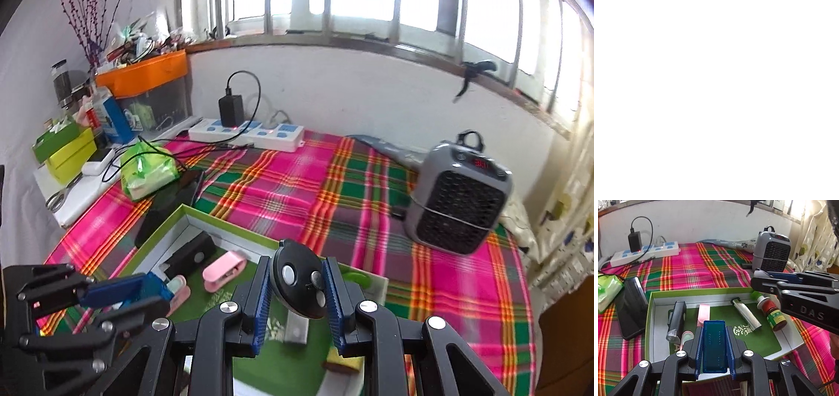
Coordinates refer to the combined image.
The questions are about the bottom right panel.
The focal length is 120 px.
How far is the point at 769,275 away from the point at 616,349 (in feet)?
0.876

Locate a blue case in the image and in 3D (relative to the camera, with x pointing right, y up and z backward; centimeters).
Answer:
(714,348), at (-0.3, -4.4, -10.2)

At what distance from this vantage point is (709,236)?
0.479 m

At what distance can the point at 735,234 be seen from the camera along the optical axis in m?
0.500

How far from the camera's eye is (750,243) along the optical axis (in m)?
0.441

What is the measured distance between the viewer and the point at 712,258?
384 mm

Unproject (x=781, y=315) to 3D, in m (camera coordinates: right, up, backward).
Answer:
(0.116, -0.032, -0.204)

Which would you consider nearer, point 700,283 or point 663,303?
point 663,303

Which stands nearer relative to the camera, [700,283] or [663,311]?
[663,311]

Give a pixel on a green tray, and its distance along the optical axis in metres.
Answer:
[763,342], 0.193 metres

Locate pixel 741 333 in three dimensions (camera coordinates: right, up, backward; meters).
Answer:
(0.039, -0.059, -0.200)

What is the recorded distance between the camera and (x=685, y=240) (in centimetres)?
46.4

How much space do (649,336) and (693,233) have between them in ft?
1.454

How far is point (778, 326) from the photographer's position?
200mm

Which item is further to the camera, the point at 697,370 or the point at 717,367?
the point at 717,367

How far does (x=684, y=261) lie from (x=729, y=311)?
219 mm

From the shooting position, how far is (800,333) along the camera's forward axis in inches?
8.47

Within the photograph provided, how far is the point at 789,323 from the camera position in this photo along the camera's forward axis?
0.198m

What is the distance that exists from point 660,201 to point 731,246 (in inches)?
13.28
